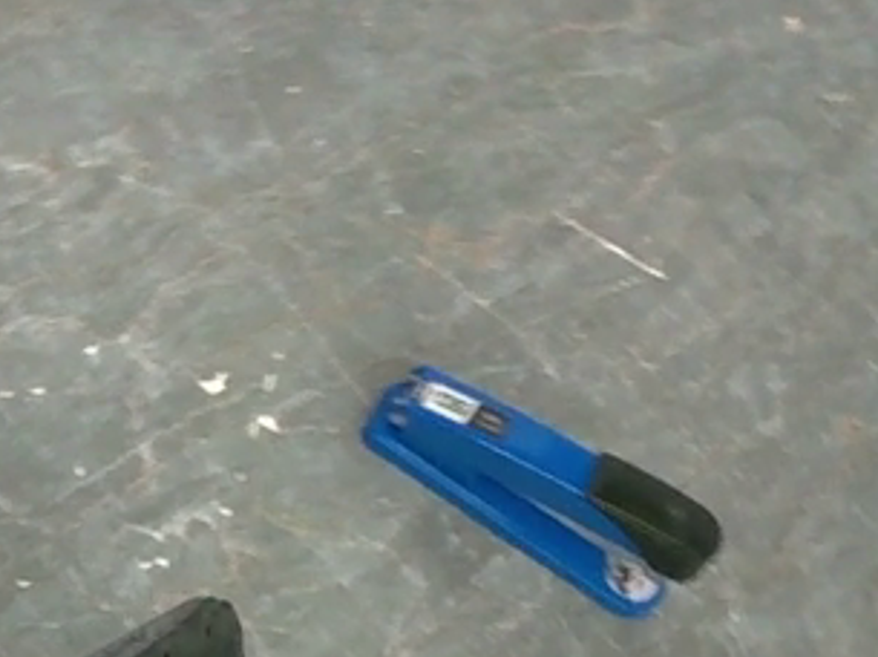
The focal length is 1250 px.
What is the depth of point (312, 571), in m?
0.48
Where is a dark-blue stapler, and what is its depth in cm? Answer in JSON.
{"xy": [551, 494], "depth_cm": 50.5}
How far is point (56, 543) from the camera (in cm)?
42.7
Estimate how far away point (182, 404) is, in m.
0.47
